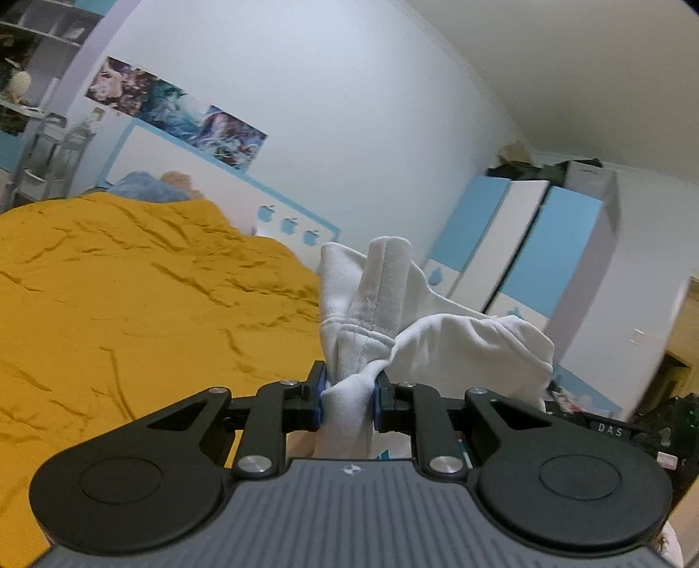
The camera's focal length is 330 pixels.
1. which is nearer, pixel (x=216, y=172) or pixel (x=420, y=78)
pixel (x=216, y=172)
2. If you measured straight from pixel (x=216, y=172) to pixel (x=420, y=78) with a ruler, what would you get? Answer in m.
1.65
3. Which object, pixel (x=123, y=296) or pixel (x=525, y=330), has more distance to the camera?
pixel (x=123, y=296)
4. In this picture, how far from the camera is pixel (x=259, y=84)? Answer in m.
1.68
